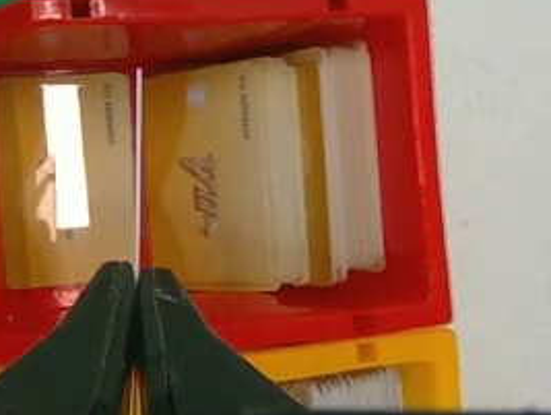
From the viewpoint of this photo, the point at (x=143, y=102) is 33.3 cm away.
From the viewpoint of this photo, the point at (x=184, y=213) is 32.7 cm away.
From the viewpoint of this photo, the point at (x=545, y=195) is 40.3 cm away.
From the viewpoint of this photo, the point at (x=205, y=120) is 32.1 cm away.
From the viewpoint of this photo, the point at (x=438, y=345) is 29.3 cm away.
From the viewpoint of this photo, the point at (x=405, y=327) is 29.0 cm away.
